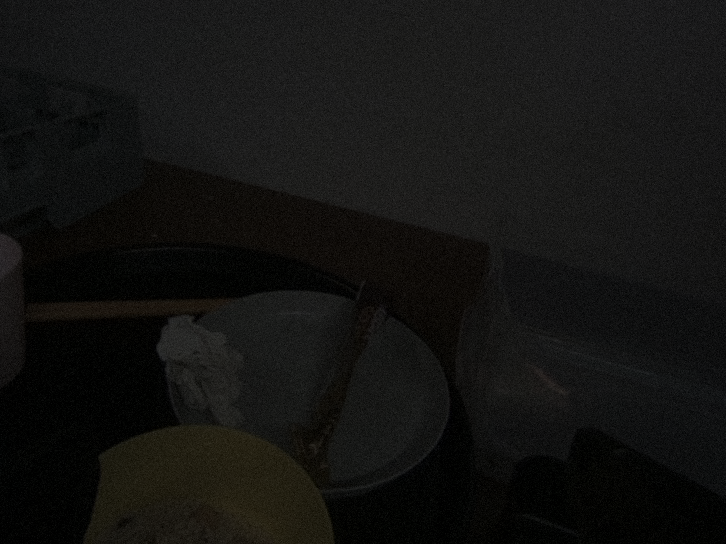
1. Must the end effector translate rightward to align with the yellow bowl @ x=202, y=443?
Nope.
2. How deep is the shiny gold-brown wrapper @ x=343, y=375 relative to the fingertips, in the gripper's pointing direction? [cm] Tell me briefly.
19.5 cm from the fingertips.
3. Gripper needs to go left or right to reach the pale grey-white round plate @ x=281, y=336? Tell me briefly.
Left, no doubt.
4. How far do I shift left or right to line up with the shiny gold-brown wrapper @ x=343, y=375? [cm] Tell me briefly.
0.8 cm to the right, more or less.
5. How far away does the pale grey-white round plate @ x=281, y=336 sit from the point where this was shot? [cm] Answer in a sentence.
It's roughly 38.6 cm from the lens.
